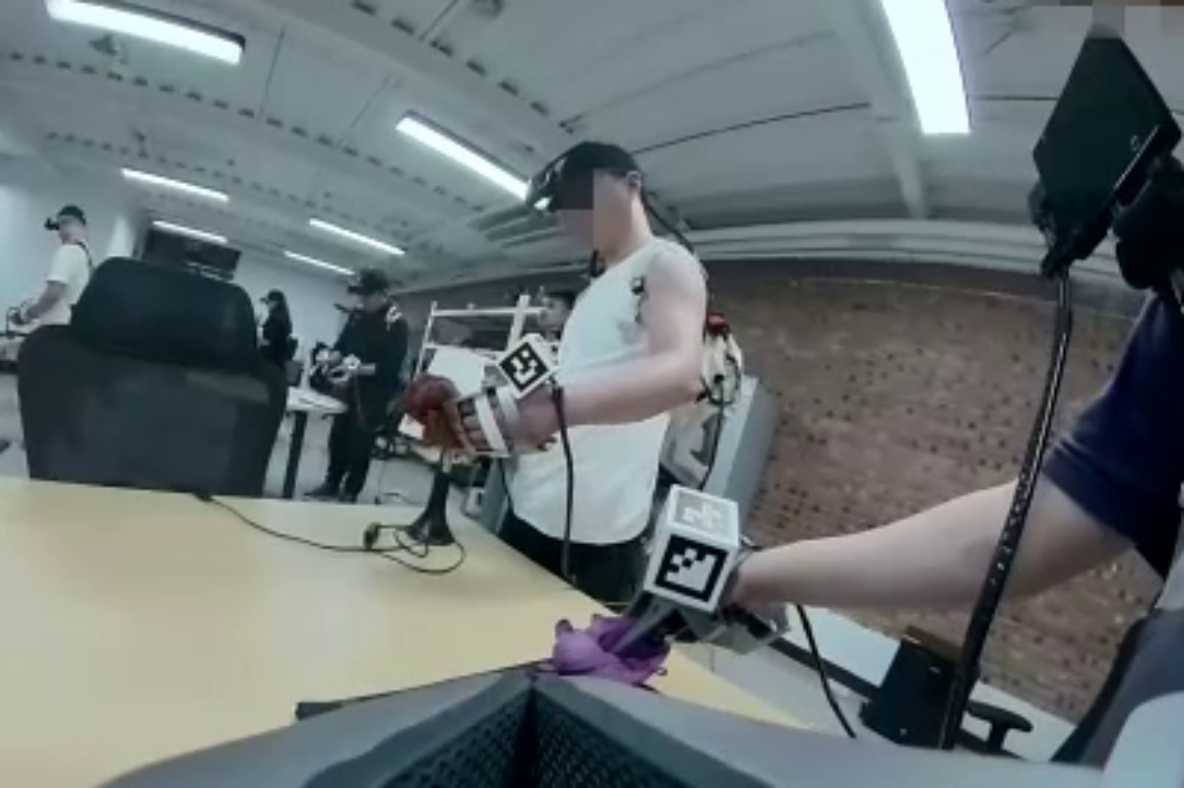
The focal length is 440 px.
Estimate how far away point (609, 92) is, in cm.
214.6
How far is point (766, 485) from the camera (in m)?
2.775
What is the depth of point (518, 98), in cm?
235.2
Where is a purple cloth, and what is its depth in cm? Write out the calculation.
Position in the image: (580, 653)
Edge pixels: (556, 641), (664, 656)
Span in the image = √((664 - 556)² + (656 - 641)²) = 109 px
True span ≈ 11.7 cm
Distance from the camera = focal length × true span / span in the image = 440 × 11.7 / 109 = 47.2 cm
